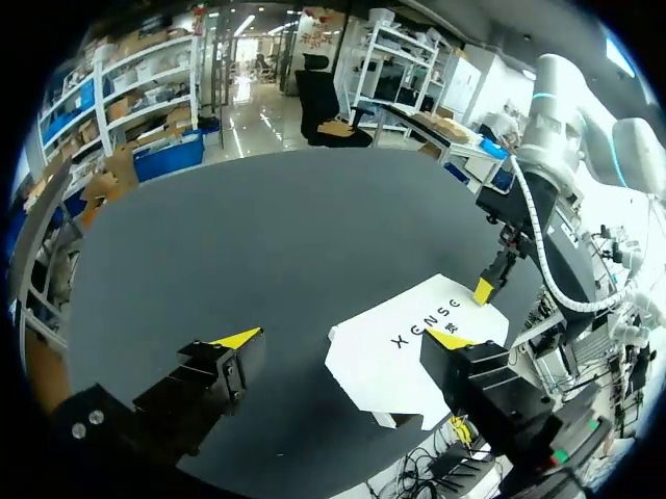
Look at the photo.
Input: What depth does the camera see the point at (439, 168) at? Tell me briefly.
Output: Depth: 0.72 m.
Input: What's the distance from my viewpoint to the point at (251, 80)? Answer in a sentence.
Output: It's roughly 3.19 m from the lens.
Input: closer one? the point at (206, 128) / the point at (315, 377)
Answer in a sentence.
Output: The closer one is the point at (315, 377).
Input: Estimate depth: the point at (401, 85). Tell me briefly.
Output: 2.30 m or so.
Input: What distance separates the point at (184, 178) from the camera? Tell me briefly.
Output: Approximately 0.42 m.
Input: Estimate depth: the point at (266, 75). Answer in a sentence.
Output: It's roughly 3.21 m from the lens.
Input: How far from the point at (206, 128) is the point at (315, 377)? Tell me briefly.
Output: Around 2.56 m.
